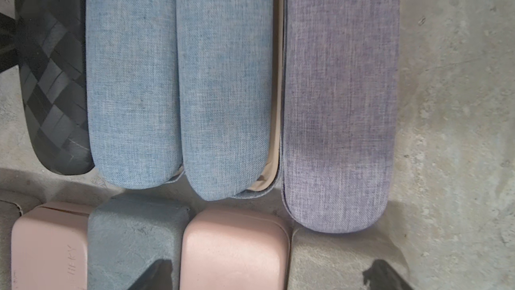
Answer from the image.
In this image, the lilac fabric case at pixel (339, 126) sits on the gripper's right.
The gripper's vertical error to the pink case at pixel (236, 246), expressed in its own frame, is 6 cm down.
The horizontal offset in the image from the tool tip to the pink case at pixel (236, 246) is 2 cm to the left.
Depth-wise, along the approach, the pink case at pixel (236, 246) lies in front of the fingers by 5 cm.
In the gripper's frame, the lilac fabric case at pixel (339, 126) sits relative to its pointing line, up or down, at 2 cm up.
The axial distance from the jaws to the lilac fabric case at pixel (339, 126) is 6 cm.
